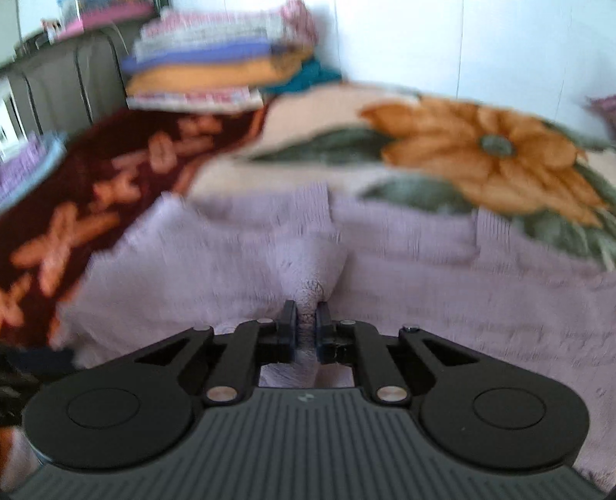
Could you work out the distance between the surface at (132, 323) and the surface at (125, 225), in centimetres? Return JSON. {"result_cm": 17.1}
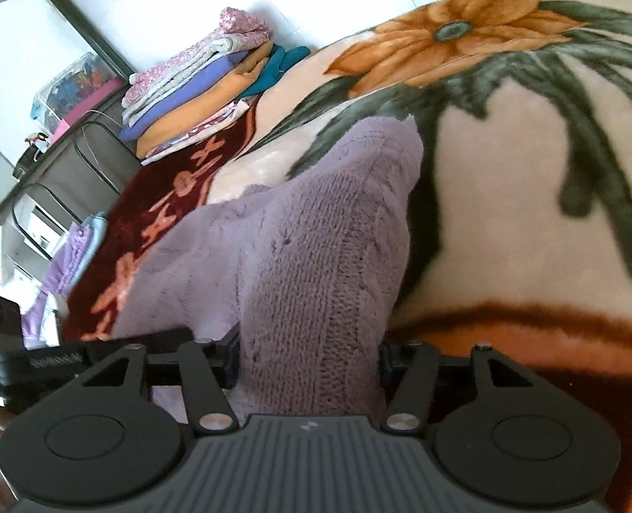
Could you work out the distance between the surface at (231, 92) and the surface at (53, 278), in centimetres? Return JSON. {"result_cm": 62.8}
